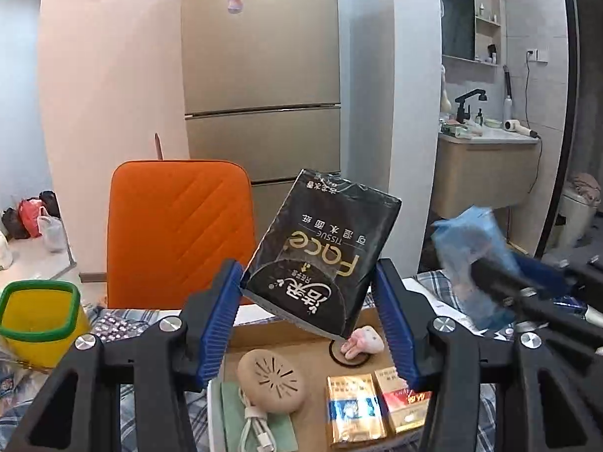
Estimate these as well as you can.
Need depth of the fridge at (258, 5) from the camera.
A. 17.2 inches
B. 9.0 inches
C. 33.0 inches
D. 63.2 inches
C
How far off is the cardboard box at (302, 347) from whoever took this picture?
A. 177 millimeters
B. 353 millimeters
B
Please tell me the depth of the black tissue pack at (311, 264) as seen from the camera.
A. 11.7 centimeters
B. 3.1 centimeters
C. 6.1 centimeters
A
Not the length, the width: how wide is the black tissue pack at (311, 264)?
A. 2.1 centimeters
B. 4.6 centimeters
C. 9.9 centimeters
B
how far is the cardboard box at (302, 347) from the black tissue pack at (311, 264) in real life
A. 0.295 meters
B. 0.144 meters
A
